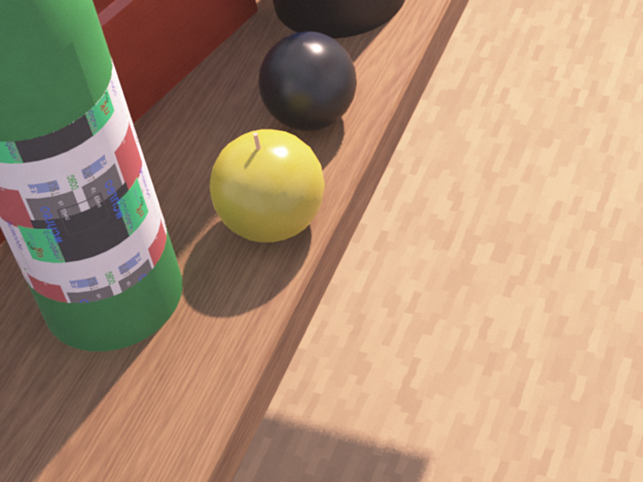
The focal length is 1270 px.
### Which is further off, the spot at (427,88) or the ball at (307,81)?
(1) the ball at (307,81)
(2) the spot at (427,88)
2

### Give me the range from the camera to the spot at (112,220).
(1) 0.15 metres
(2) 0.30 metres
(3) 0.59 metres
3

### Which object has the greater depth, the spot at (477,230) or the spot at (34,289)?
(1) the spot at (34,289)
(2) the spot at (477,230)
2

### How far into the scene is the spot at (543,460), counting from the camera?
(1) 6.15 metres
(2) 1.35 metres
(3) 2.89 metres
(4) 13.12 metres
2

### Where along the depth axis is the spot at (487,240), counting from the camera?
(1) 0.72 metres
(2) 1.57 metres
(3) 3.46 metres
2

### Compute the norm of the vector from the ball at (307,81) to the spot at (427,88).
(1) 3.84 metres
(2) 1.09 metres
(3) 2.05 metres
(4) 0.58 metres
2

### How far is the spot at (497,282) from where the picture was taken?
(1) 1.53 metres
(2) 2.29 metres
1

